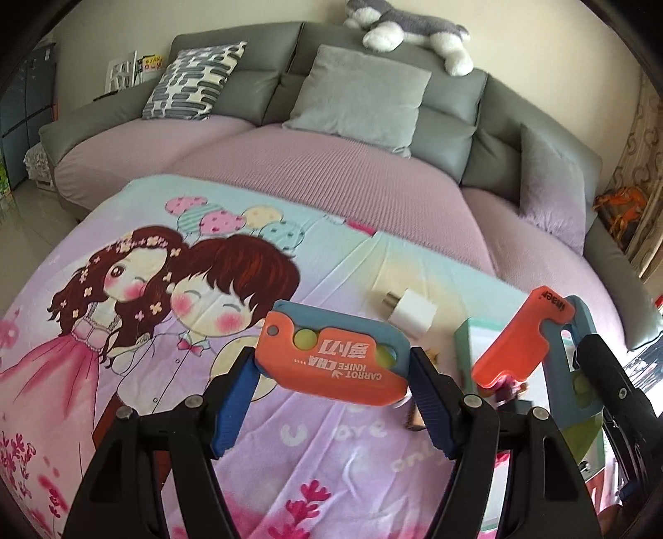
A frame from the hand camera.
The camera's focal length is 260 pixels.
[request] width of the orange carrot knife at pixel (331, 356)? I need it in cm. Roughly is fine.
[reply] 4cm
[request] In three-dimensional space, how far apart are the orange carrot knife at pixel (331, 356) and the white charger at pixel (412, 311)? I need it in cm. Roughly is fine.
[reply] 18cm
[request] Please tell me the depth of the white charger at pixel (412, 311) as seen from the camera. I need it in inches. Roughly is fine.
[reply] 10in
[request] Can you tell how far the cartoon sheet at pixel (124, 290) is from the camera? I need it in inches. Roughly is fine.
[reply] 8in
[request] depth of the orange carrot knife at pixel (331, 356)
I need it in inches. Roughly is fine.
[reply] 4in
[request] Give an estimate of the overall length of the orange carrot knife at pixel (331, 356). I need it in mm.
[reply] 67mm
